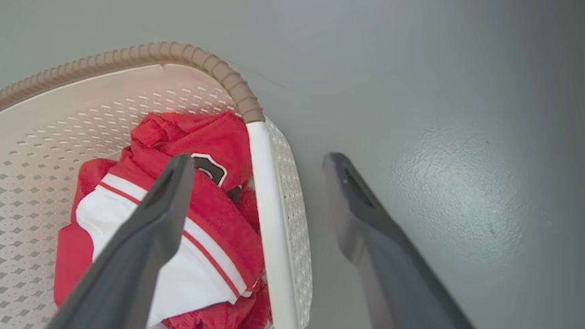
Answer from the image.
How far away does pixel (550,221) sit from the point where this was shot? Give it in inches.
9.8
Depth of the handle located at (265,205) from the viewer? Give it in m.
0.150
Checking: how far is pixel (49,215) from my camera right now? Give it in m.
0.290
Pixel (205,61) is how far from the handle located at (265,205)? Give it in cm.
8.6
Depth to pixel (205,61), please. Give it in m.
0.173
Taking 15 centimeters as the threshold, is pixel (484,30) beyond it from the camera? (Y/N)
Y
